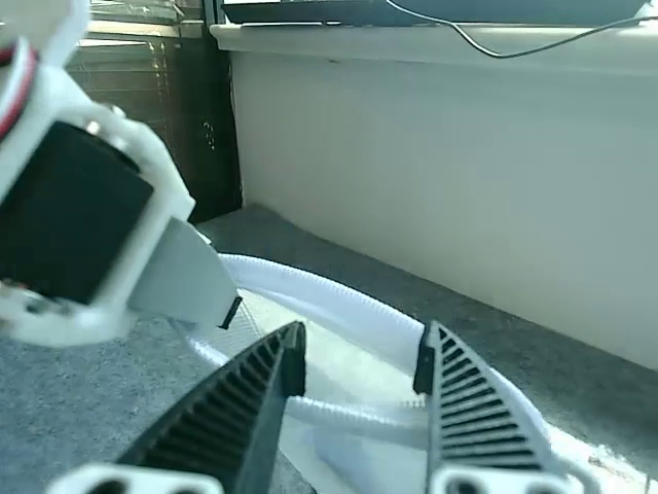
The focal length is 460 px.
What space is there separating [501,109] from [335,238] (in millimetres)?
287

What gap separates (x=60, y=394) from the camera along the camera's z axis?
38.3cm

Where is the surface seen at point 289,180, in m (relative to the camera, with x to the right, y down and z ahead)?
(-0.074, -0.096, 0.665)

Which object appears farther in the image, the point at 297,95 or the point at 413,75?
the point at 297,95

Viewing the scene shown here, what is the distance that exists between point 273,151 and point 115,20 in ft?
0.847

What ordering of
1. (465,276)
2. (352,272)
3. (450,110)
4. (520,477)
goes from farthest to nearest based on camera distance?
(352,272) → (465,276) → (450,110) → (520,477)

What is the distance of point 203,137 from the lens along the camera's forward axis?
0.723 meters

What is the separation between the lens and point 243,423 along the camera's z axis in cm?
9.0

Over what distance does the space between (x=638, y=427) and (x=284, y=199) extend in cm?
50.4

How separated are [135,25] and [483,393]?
26.94 inches

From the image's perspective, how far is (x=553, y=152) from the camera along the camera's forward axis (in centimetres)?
40.1

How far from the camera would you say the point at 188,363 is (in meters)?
0.414

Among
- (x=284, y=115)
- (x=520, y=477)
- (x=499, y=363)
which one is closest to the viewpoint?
(x=520, y=477)

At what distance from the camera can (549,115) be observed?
0.392 m

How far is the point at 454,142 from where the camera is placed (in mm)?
463

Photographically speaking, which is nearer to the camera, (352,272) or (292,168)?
(352,272)

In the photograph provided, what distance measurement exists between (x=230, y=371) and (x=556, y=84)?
377 mm

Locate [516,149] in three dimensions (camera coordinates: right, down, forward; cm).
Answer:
(15.9, -8.9, 42.2)

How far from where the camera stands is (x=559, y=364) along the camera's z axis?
1.346 feet

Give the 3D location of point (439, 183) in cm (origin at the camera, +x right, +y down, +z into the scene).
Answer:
(10.4, -6.8, 49.2)

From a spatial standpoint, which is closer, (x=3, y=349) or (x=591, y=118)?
(x=591, y=118)

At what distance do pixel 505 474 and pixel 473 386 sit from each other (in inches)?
0.97

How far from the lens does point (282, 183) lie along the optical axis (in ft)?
2.229
